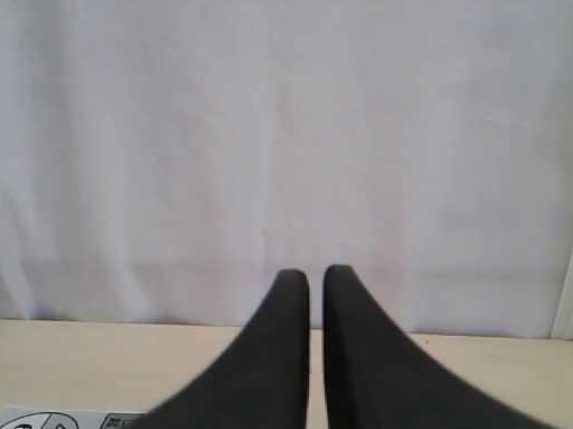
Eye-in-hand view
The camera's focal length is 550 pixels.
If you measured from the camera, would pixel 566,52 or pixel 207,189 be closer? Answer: pixel 566,52
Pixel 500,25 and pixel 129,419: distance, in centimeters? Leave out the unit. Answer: 71.6
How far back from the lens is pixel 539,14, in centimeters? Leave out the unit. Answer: 72.4
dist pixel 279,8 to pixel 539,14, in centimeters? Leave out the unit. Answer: 34.9
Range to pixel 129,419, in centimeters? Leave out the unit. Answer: 74.6
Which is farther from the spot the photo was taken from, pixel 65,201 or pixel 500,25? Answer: pixel 65,201
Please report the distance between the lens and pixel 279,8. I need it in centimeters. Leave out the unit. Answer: 75.2
